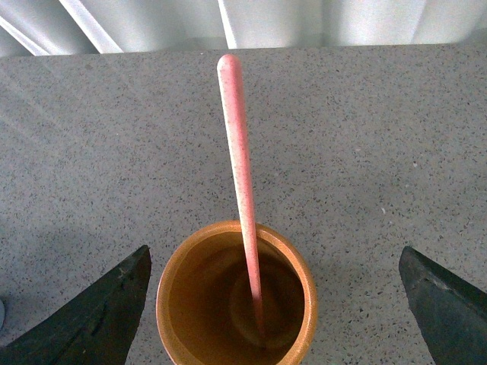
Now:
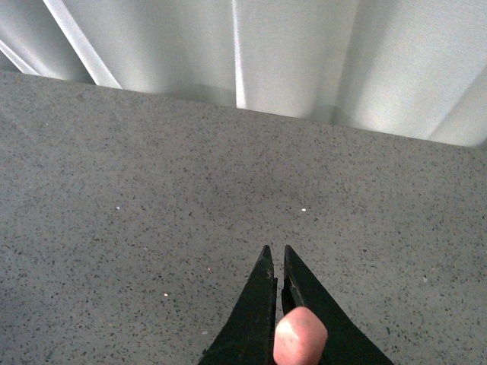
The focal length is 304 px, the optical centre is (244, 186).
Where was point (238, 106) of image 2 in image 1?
[229, 47]
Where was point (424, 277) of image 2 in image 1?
[414, 162]
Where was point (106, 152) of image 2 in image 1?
[119, 108]
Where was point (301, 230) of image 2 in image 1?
[299, 142]
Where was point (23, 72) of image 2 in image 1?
[35, 54]
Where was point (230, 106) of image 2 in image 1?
[222, 49]
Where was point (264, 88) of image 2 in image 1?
[249, 22]
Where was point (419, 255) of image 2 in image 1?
[408, 146]
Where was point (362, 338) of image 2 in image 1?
on the gripper
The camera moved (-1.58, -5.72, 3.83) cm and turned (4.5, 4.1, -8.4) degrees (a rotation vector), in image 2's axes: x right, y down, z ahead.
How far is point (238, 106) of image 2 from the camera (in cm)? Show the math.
Same point in image 1: (229, 47)
Lens distortion: small
Without the rotation = (229, 47) rotated by (-4.5, -4.1, 8.4) degrees = (226, 72)
Shift in y = 72 - 106 = -34 px
Pixels from centre = 72 - 186 = -114 px
Depth = (focal length × move down - pixels from centre × move ahead) / shift = (304 × (-5.72) - (-114) × 3.83) / (-34) = (-1738.88 - (-436.62)) / (-34) = -1302.26 / (-34) = 38.3 cm
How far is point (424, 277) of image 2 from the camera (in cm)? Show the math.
Same point in image 1: (414, 162)
Lens distortion: small
Without the rotation = (414, 162) rotated by (-4.5, -4.1, 8.4) degrees = (386, 209)
Shift in y = 209 - 277 = -68 px
Pixels from centre = 209 - 186 = 23 px
Depth = (focal length × move down - pixels from centre × move ahead) / shift = (304 × (-5.72) - 23 × 3.83) / (-68) = (-1738.88 - 88.09) / (-68) = -1826.97 / (-68) = 26.9 cm
